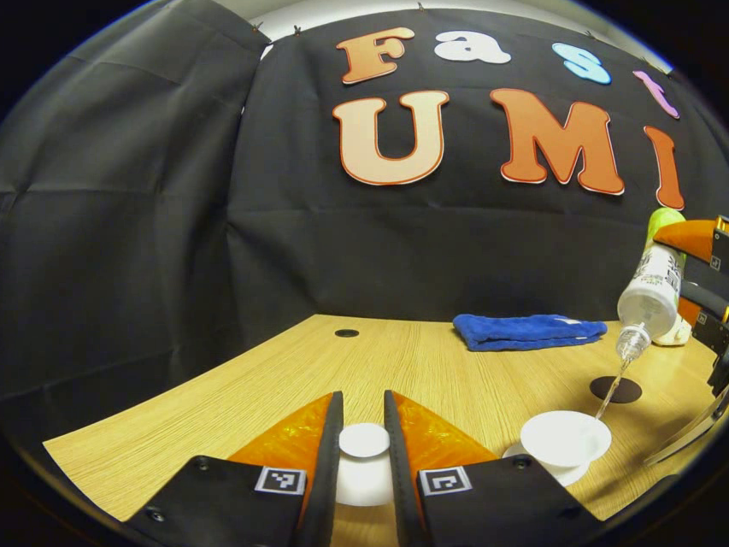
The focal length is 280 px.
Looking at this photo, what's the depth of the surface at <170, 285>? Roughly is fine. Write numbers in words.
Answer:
forty-eight centimetres
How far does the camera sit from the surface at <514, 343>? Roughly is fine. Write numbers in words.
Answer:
forty-eight centimetres
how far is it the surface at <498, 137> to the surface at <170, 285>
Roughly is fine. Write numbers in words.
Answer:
eighty-six centimetres
